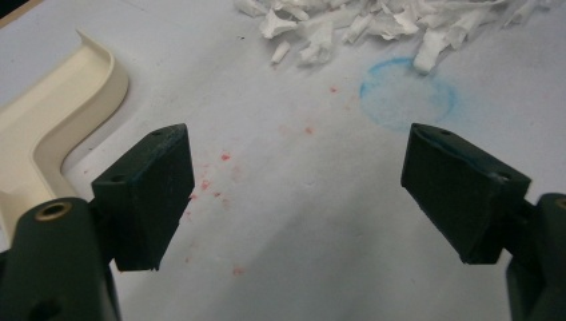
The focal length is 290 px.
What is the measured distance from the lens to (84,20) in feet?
0.90

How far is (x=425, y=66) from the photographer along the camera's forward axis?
15.2 cm

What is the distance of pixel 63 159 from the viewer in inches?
6.93

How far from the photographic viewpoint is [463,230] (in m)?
0.07

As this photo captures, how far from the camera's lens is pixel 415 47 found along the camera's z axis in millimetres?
162

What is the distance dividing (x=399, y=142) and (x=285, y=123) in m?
0.06

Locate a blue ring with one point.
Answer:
(407,94)

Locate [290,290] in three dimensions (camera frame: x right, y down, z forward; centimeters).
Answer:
(0.3, 5.1, 11.3)

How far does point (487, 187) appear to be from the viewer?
0.214 feet

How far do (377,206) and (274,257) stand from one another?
0.05 metres

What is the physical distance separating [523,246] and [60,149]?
8.53 inches

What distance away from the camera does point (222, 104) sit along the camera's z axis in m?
0.17

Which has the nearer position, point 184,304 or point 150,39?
point 184,304

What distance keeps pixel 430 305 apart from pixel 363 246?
29 millimetres

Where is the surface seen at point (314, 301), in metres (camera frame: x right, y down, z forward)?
(0.012, 0.053, 0.109)

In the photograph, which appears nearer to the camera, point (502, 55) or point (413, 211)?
point (413, 211)

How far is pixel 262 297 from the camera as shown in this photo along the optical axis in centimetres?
11.4

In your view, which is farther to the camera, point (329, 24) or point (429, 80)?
point (329, 24)
